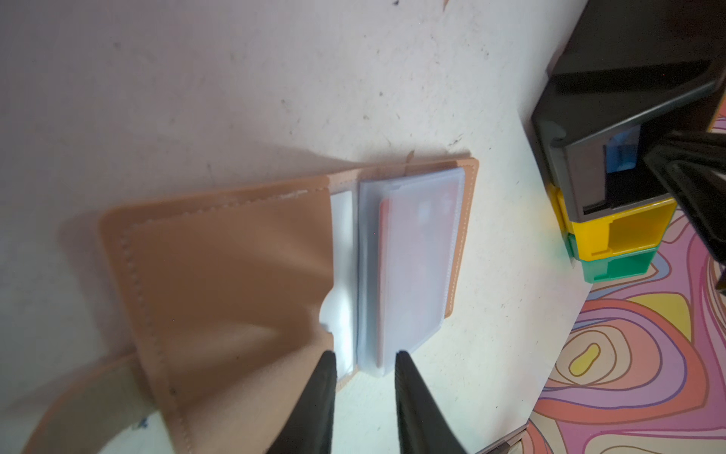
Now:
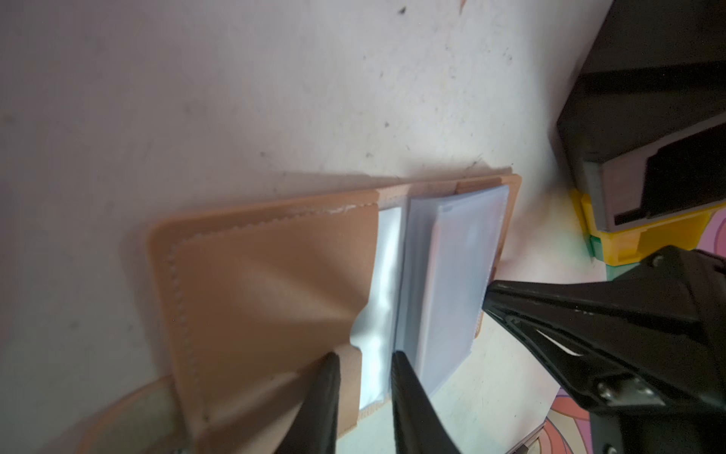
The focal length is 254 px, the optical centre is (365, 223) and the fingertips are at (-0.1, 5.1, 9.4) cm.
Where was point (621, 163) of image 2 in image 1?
[583, 150]
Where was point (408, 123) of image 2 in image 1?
[399, 96]
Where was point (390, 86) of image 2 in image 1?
[385, 62]
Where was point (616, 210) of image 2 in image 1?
[584, 201]
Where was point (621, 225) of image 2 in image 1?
[589, 214]
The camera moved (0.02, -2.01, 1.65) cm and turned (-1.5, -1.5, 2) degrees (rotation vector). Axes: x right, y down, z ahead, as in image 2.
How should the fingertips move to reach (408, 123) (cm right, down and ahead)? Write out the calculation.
Same point in image 1: (399, 96)
Lens distortion: small, but non-square pixels can throw off triangulation
Estimated depth ≈ 8.4 cm
Right of the camera ≈ 1.4 cm
Down from the camera ≈ -3.1 cm
From the fingertips = (right, down, depth) - fingertips = (1.4, -3.1, 8.4) - (-0.1, 5.1, 9.4) = (1.5, -8.2, -1.0) cm
Is that point where the fingertips would close? no
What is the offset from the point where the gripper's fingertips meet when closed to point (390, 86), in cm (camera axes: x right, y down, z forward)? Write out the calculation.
Same point in image 1: (385, 62)
Lens distortion: small, but non-square pixels can throw off triangulation
Estimated depth ≈ 7.5 cm
Right of the camera ≈ 0.7 cm
Down from the camera ≈ -3.8 cm
From the fingertips = (right, down, depth) - fingertips = (0.7, -3.8, 7.5) - (-0.1, 5.1, 9.4) = (0.8, -8.9, -1.9) cm
Is that point where the fingertips would close? no
